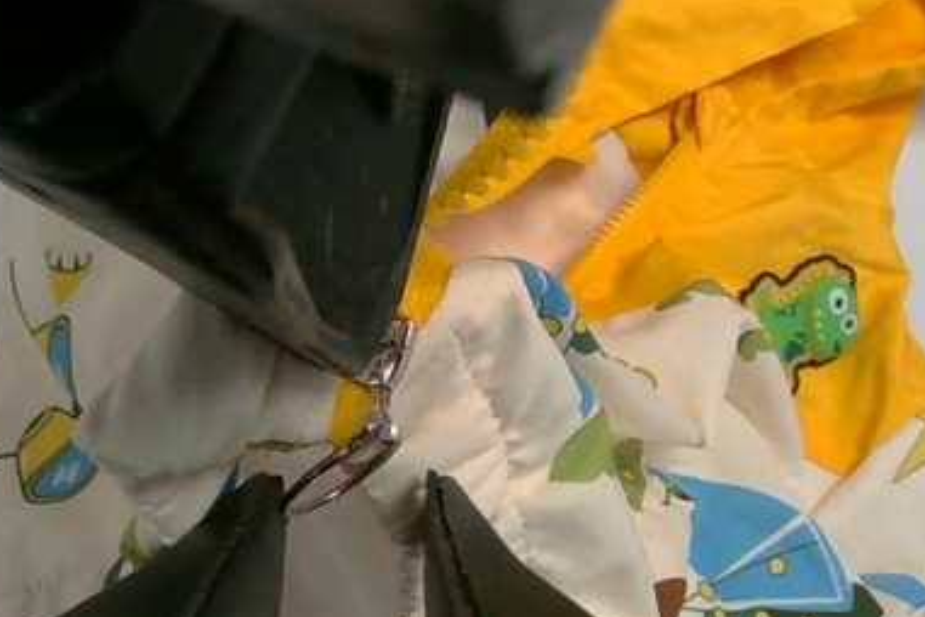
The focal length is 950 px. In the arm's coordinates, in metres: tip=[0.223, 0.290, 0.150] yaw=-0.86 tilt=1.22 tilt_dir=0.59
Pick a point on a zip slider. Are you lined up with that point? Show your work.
Zip slider: at (360, 457)
Spot straight below the gripper: (344, 503)
Error right in the picture ~ 0.002 m
Error up in the picture ~ 0.008 m
Picture right, in the arm's axes = (cos(yaw), sin(yaw)) = (cos(-0.86), sin(-0.86)) = (0.652, -0.758)
Picture up, in the arm's axes = (-sin(yaw), cos(yaw)) = (0.758, 0.652)
Move = error right * picture right + error up * picture up = 0.002 * (0.652, -0.758) + 0.008 * (0.758, 0.652) = (0.007, 0.004) m
New position = tip + move = (0.223, 0.290) + (0.007, 0.004) = (0.230, 0.294) m
Distance to move = sqrt(0.007**2 + 0.004**2) = 0.008 m
Lined up (within 0.02 m)? 0.008 < 0.02, so yes
